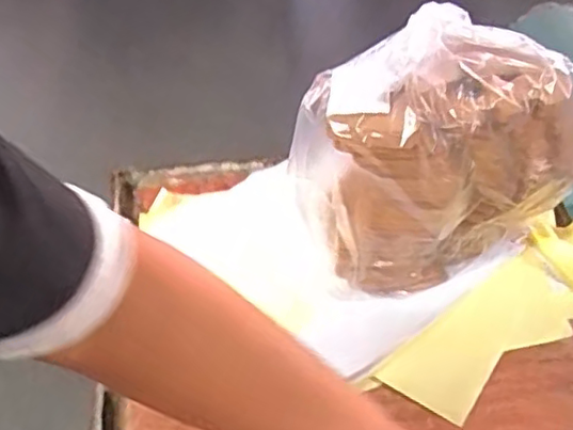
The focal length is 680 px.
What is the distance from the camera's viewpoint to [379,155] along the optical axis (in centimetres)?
53.8

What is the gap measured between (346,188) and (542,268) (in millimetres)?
253

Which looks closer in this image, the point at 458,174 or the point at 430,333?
the point at 458,174

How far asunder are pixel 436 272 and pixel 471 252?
1.60 inches

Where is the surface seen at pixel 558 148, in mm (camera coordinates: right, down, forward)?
(246, -60, 603)

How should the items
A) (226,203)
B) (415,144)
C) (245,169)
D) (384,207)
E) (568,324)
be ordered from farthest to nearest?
(226,203), (245,169), (568,324), (384,207), (415,144)

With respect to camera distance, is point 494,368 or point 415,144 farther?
point 494,368

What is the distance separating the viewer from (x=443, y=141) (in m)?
0.537

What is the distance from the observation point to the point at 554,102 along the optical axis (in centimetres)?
55.9

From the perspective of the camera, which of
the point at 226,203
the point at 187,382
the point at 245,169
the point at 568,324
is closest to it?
the point at 187,382

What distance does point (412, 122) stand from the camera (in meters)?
0.521

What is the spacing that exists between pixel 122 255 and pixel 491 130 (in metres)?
0.332

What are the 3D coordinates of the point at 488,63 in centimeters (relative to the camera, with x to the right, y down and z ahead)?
(16.6, -12.5, 55.4)

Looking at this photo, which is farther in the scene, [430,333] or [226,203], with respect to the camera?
[226,203]

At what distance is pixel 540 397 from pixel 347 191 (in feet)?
0.842

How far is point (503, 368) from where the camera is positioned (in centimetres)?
61.8

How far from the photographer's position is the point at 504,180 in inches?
23.22

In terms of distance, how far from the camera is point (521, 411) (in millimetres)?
595

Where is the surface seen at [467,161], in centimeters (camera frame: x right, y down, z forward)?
(14.8, -4.3, 54.7)

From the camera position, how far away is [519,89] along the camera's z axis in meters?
0.541

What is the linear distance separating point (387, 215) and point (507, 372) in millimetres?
187

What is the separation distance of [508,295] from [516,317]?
0.092 feet

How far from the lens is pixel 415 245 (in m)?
0.627
